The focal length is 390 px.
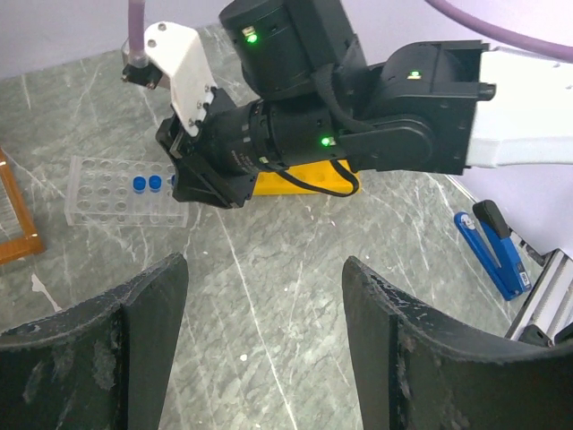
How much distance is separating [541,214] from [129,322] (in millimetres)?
755

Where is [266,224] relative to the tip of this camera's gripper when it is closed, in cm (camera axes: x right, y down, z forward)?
(-1.8, -0.6, 36.9)

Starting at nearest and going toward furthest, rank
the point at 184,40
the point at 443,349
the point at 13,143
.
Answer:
the point at 443,349
the point at 184,40
the point at 13,143

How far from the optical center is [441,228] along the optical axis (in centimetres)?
61.7

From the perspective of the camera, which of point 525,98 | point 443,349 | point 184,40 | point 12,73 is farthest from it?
point 12,73

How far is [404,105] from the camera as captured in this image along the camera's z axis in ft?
0.750

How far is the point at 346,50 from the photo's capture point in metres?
0.243

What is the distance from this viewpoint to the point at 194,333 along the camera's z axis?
417mm

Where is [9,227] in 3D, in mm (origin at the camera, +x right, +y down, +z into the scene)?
(-297, 14, 405)

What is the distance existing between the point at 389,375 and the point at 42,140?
0.529m

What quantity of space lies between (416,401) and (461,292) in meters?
0.551

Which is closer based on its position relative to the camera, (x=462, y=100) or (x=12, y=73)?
(x=462, y=100)

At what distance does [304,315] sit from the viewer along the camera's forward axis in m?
0.468

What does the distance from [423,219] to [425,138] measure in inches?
16.43

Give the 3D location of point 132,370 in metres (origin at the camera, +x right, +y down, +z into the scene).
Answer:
(-0.038, 0.038, 0.093)

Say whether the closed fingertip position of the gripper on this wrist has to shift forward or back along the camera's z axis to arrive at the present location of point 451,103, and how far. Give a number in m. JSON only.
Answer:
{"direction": "forward", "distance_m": 0.068}

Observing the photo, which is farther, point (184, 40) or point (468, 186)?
point (468, 186)

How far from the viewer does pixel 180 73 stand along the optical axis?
0.894 ft

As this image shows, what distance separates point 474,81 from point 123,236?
1.269 ft

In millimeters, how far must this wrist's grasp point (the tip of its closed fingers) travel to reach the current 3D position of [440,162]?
150

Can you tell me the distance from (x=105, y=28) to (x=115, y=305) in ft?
1.965

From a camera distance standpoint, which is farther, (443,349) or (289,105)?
(289,105)

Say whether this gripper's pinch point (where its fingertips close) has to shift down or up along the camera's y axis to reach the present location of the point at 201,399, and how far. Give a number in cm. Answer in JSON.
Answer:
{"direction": "down", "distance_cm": 16.8}

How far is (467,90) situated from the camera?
0.216 meters

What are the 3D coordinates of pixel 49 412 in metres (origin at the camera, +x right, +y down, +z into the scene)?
(-0.038, 0.032, 0.061)

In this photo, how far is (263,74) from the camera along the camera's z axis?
24.8 cm

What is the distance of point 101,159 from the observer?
1.609ft
